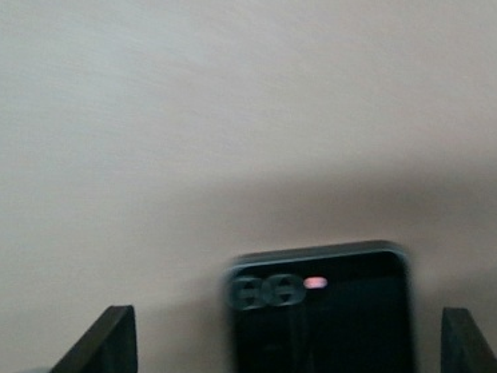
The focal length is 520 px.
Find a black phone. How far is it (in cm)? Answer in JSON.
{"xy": [319, 314], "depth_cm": 20.2}
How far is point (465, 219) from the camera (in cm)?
21.5
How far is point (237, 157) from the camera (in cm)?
20.9
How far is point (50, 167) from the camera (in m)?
0.204
